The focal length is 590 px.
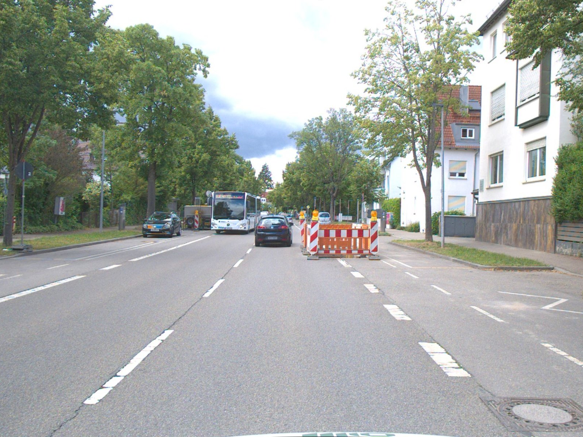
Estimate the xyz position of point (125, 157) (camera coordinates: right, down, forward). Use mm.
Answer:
(-11974, -4225, 42979)

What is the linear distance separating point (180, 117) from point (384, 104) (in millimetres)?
25100

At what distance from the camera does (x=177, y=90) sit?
42453mm

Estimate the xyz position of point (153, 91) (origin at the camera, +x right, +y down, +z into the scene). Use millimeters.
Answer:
(-10283, -9049, 44523)

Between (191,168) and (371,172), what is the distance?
63.2 ft

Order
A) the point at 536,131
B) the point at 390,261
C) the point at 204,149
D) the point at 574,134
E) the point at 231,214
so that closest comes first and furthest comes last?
the point at 390,261, the point at 574,134, the point at 536,131, the point at 231,214, the point at 204,149

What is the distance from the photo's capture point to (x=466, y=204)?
46.4 m

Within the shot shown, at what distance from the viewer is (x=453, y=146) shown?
4607 cm

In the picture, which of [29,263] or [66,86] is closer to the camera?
[29,263]

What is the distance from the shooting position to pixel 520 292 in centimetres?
1173

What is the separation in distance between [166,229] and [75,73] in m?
16.7

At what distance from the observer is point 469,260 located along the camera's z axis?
19.0 metres

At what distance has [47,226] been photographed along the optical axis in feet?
114

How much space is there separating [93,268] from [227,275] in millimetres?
4059

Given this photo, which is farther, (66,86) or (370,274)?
(66,86)

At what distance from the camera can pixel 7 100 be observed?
778 inches

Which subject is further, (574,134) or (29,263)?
(574,134)

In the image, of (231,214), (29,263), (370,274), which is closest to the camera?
(370,274)

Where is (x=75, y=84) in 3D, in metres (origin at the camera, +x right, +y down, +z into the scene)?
(-7.19, -4.26, 19.94)

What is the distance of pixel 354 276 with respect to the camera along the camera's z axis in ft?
48.7

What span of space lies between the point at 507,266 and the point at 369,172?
33043 millimetres

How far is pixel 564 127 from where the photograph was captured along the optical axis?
21.6m

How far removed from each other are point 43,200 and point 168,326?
92.0ft
